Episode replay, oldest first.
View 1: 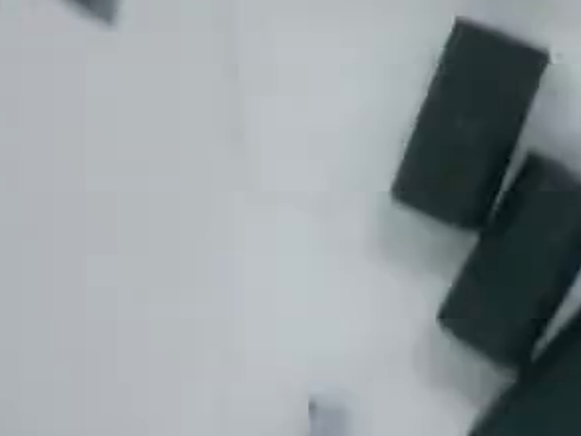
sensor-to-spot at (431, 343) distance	12.4 inches
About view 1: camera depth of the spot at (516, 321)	10.9 inches
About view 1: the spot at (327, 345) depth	12.7 inches
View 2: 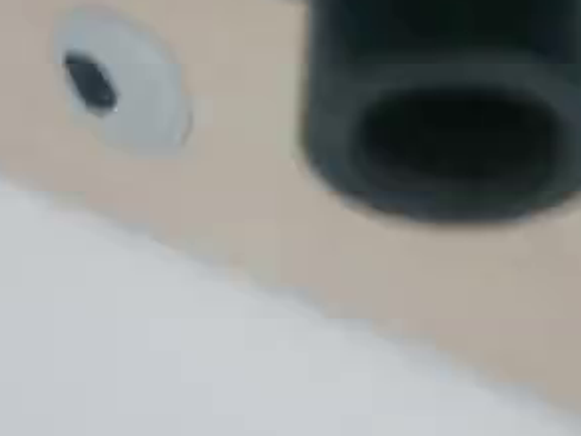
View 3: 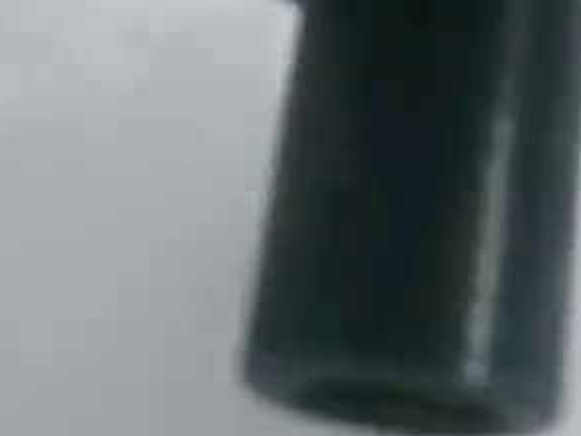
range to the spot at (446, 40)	3.6 inches
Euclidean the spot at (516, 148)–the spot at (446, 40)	0.5 inches
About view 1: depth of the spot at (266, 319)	12.8 inches
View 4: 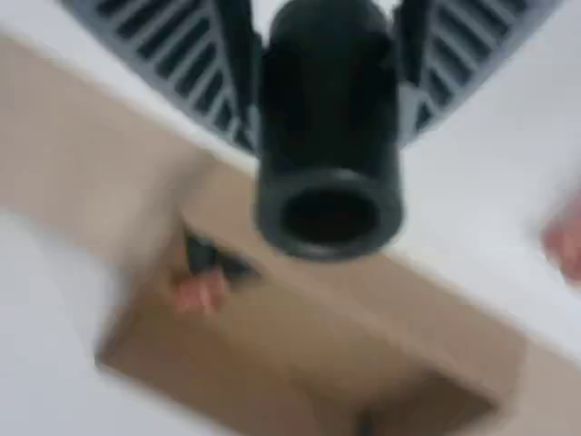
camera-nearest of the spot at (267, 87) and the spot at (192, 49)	the spot at (192, 49)
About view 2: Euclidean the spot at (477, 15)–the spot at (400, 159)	0.8 inches
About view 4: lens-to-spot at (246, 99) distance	4.7 inches
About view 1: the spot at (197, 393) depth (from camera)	13.0 inches
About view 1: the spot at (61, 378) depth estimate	13.3 inches
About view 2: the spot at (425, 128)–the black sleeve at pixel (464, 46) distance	0.7 inches
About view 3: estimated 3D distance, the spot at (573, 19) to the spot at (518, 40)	0.4 inches
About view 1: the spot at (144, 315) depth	13.1 inches
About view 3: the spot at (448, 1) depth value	3.7 inches
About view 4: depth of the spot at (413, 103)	4.5 inches
